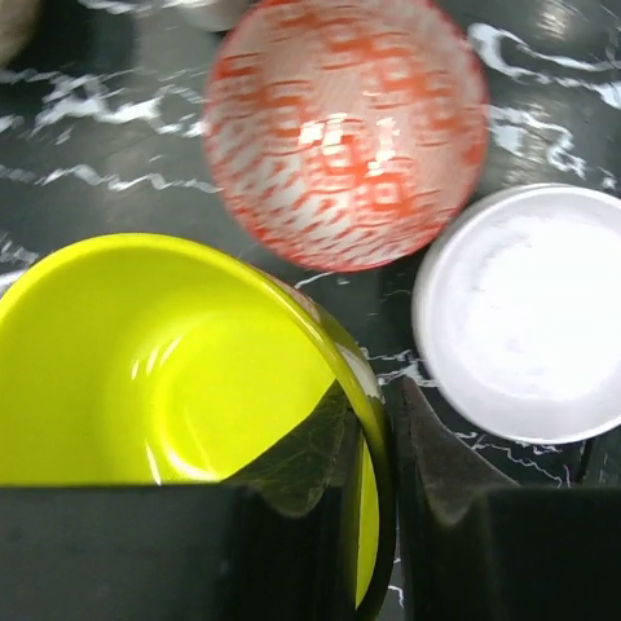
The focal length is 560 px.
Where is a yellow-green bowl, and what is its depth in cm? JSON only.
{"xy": [155, 359], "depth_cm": 16.5}
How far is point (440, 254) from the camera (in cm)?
23.0
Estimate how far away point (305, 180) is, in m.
0.275
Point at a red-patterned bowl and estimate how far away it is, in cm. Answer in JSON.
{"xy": [346, 110], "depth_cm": 27.2}
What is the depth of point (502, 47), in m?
0.291
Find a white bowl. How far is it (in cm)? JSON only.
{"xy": [551, 294], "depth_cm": 27.2}
